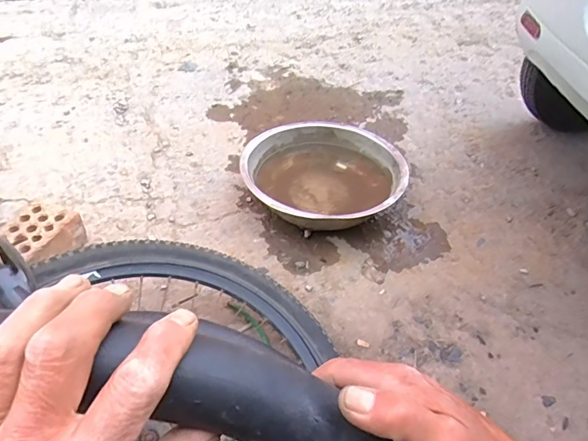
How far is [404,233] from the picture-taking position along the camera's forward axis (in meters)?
1.037

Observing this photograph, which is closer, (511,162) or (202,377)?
(202,377)

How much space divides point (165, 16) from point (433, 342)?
1797 mm

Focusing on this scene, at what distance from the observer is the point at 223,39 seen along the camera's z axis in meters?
1.783

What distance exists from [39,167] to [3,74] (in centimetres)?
60.9

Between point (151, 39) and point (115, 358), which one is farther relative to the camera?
point (151, 39)

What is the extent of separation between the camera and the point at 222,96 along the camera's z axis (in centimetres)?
146.3

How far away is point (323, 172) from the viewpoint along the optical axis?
1164 mm

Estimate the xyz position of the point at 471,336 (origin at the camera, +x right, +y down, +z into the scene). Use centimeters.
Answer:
(33.5, 21.9, 85.7)

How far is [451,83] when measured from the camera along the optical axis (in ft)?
5.094

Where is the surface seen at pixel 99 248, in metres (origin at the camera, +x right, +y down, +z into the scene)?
(-0.315, 0.046, 0.732)

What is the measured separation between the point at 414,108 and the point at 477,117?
0.190 meters

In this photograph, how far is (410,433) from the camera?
22.7 centimetres

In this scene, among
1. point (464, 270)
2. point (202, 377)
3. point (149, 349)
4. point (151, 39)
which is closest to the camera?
point (149, 349)

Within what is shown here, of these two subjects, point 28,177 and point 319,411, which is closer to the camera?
point 319,411

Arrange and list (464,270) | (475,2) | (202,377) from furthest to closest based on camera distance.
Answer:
(475,2), (464,270), (202,377)

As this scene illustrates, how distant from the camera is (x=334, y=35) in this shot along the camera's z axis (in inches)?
72.32

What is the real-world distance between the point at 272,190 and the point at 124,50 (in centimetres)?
102.2

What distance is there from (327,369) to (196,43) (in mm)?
1704

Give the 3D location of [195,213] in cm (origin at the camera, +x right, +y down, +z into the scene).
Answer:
(-23.4, -1.8, 107.4)

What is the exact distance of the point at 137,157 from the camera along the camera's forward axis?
1.222 meters

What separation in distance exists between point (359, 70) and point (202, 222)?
884 millimetres

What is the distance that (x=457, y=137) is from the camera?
131.9 cm
